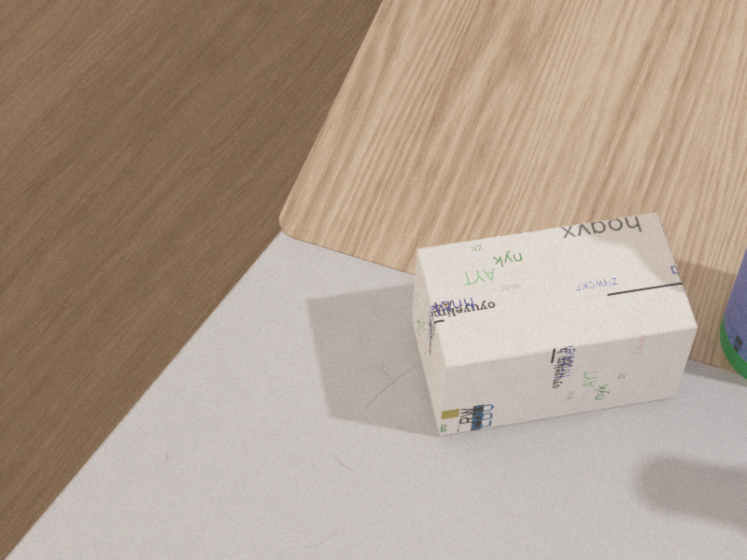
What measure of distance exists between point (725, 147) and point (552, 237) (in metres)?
0.18

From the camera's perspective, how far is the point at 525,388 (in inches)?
34.54

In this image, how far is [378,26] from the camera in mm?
1064

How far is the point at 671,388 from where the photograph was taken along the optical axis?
909 mm

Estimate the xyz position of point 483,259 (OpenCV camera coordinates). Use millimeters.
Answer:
(57, -10, 878)

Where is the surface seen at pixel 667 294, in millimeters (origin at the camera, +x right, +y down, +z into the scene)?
(151, 7, 868)

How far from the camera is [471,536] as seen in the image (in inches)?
34.39

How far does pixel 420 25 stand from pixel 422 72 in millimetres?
38

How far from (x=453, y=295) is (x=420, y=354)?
0.07 m

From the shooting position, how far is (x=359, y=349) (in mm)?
935

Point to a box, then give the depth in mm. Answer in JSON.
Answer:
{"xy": [550, 322], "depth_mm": 857}

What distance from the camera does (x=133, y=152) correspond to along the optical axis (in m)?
2.19

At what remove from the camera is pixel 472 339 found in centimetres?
85.1

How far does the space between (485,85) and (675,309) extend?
0.780 ft

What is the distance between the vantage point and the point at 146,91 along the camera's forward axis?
224.4cm
